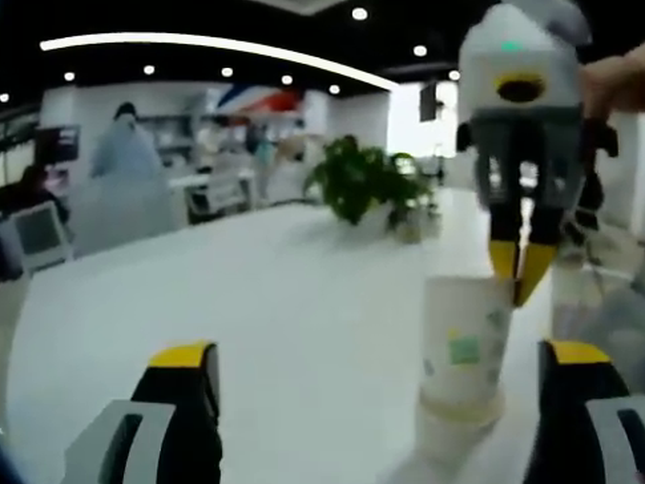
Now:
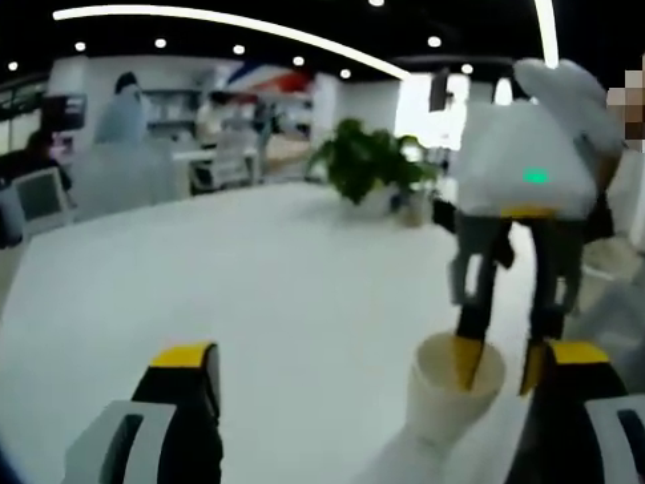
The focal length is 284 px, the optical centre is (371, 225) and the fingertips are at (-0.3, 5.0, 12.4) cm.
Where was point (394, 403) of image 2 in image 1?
[399, 420]
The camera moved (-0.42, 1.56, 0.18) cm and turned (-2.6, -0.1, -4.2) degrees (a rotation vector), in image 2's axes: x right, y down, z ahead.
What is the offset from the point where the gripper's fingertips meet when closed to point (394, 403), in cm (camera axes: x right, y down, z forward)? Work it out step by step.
In image 1: (399, 420)
Lens distortion: too large to triangulate
Depth by eye ≈ 26.1 cm
Right of the camera ≈ 2.5 cm
Down from the camera ≈ 19.1 cm
Offset = (right, down, depth) − fingertips = (2.5, 19.1, 26.1) − (-0.3, 5.0, 12.4) = (2.8, 14.1, 13.7) cm
Between the fingers? no
